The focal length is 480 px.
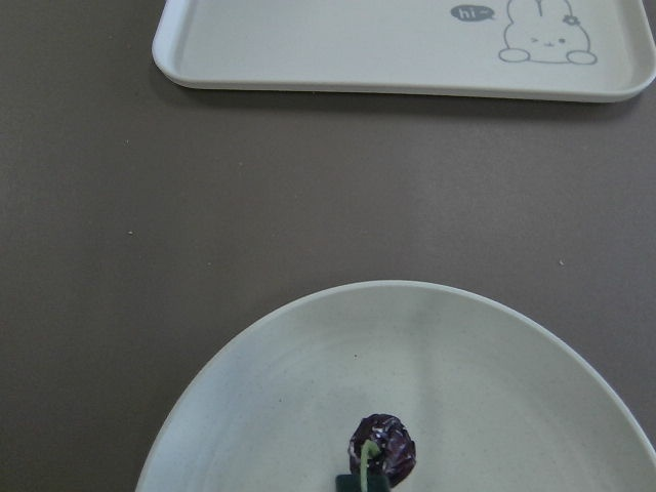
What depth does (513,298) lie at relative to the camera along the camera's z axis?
23.3 centimetres

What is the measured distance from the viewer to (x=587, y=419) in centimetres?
19.2

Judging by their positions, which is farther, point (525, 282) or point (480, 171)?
point (480, 171)

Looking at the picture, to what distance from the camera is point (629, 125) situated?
27.4cm

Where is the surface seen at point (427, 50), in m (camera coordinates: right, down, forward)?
(0.063, -0.125, 0.301)

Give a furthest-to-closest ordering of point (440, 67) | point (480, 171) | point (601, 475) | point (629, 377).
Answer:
point (440, 67) > point (480, 171) > point (629, 377) > point (601, 475)

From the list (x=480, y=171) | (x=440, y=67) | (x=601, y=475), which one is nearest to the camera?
(x=601, y=475)

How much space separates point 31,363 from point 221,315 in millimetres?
93

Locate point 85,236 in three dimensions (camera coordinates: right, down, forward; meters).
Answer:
(-0.131, -0.007, 0.257)

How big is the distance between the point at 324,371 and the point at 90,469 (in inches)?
4.35

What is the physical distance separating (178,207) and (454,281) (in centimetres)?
15.2

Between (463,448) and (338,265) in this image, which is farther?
(338,265)

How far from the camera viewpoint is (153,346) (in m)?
0.230

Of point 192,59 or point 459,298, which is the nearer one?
point 459,298

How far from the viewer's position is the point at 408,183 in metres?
0.263

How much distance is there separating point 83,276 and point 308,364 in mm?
128

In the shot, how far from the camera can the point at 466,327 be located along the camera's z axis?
20.9 centimetres

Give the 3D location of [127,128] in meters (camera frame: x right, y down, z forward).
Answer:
(-0.121, -0.072, 0.287)

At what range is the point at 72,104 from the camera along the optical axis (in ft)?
0.975

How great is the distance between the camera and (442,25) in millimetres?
311

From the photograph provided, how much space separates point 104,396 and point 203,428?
0.196ft

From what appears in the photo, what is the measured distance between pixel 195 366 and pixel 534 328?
152 mm

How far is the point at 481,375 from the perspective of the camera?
0.209m
